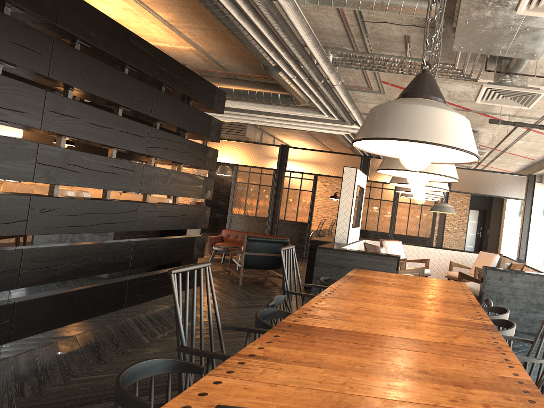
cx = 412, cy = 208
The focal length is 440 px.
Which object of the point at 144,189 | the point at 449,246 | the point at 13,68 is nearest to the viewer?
the point at 13,68

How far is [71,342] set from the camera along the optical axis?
369 centimetres

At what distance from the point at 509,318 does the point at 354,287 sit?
340 centimetres

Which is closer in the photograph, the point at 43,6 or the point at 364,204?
the point at 43,6

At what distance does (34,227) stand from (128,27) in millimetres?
2763

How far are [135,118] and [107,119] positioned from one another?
208 centimetres

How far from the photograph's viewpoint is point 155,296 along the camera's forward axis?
16.1 feet

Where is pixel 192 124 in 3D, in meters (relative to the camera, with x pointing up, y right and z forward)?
(0.99, -2.59, 5.19)

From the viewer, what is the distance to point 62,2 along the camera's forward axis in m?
3.25

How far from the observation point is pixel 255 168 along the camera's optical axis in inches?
416

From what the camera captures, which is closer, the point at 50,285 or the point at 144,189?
the point at 50,285

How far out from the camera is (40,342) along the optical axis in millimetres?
3502

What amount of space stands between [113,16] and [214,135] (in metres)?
1.64

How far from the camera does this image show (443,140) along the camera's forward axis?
1.08m

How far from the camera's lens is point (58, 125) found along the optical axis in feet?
11.0

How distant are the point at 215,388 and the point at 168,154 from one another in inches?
165

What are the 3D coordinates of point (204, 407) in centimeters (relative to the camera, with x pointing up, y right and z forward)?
(-54, -57, 121)

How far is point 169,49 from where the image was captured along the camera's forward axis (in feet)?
18.1

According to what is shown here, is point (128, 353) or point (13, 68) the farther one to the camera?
point (128, 353)

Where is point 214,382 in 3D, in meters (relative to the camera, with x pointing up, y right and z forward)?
(-0.54, -0.61, 1.38)

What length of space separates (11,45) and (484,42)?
3.30 m

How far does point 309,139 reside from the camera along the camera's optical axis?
11517 millimetres

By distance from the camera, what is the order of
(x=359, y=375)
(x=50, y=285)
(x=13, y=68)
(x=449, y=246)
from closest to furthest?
1. (x=359, y=375)
2. (x=13, y=68)
3. (x=50, y=285)
4. (x=449, y=246)
